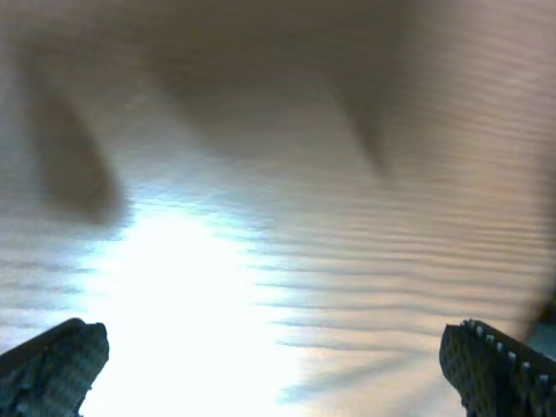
### Are the camera and the spot at (131, 154) separated by more than 60mm? Reply YES or NO.
YES.

### How far are the spot at (305, 115) and the spot at (57, 28) from each other? Tell me briefly.
The real-world distance between the spot at (305, 115) and the spot at (57, 28) is approximately 74mm.

### What is the true 3D distance from the spot at (405, 386) to the spot at (146, 213)? Tell me briefly.
Taking depth into account, the spot at (405, 386) and the spot at (146, 213) are 145mm apart.

### Tell me if the spot at (305, 115) is farther away than the spot at (405, 386). Reply YES or NO.
NO.

### Tell me how far into the scene the spot at (83, 60) sits, measured from the camera. Tell me briefly.
The range from the camera to the spot at (83, 60) is 103mm.

### Are the camera and the spot at (474, 37) separated by more than 59mm? Reply YES or NO.
YES.

### The spot at (146, 213) — depth? Tell me briefly.
Relative to the camera, the spot at (146, 213) sits at a depth of 121mm.

